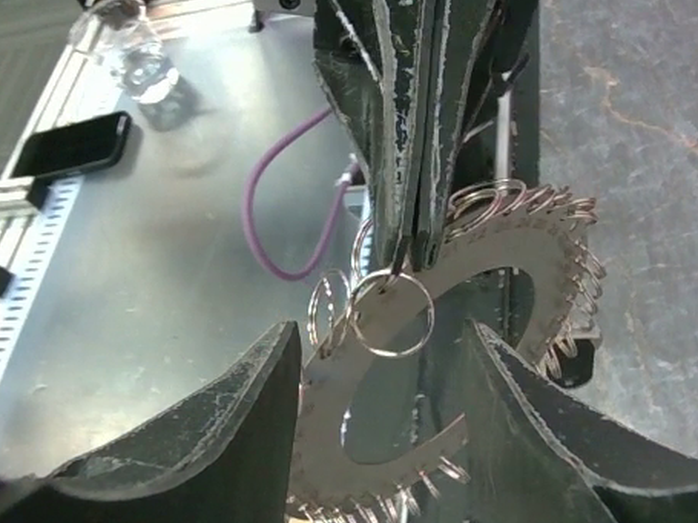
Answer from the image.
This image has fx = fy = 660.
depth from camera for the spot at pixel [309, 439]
18.0 cm
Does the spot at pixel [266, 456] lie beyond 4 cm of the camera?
yes
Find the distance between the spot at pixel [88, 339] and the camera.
62.5 cm
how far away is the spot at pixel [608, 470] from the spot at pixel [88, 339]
61.9 cm
